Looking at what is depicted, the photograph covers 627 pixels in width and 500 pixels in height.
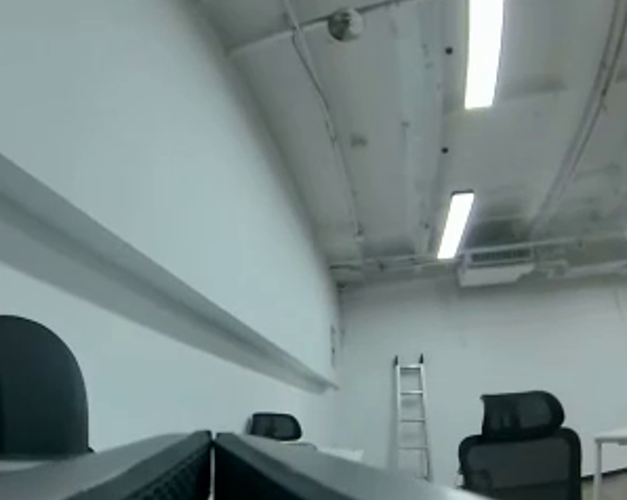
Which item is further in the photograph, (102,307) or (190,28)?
(190,28)

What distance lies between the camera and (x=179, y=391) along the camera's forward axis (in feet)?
3.823

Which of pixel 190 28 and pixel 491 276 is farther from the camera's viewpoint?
pixel 491 276

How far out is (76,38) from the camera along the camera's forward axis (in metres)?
0.643

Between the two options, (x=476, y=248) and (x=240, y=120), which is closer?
(x=240, y=120)

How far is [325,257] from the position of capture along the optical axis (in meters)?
4.876

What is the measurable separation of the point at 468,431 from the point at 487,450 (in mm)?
4596

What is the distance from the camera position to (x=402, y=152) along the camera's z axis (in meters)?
3.281

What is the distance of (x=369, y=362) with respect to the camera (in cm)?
549.7

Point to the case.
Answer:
(3, 389)

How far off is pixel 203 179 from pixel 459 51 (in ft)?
7.828

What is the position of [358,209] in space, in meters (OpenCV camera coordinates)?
(0.563, -0.504, 4.043)

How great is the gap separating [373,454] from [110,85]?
5.816m

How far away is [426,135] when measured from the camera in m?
3.093

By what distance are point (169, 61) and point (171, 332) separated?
117.1 cm

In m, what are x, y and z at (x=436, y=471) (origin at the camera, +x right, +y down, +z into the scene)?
(2.134, 3.376, 4.473)

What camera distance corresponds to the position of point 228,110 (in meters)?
1.762

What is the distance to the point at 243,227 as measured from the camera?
5.548ft
